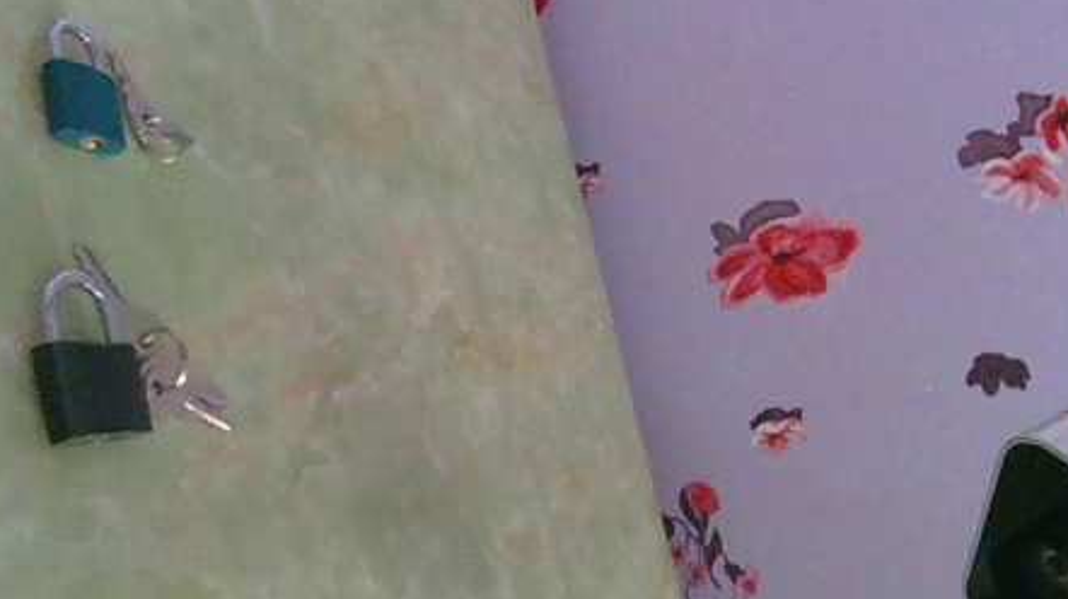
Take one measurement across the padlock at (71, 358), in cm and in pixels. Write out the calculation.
Actual size ~ 3.0 cm
Endpoints: (35, 366), (134, 346)
Size in pixels = sqrt((134 - 35)**2 + (366 - 346)**2) = 101 px
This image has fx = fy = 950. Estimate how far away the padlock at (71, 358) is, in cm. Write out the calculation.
Depth = focal length * actual size / size in pixels = 950 * 3.0 / 101 = 28.2 cm
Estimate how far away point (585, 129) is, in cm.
83.2
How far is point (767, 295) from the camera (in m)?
0.767
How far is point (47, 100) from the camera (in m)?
0.292
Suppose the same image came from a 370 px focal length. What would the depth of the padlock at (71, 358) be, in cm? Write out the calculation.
Depth = focal length * actual size / size in pixels = 370 * 3.0 / 101 = 11.0 cm
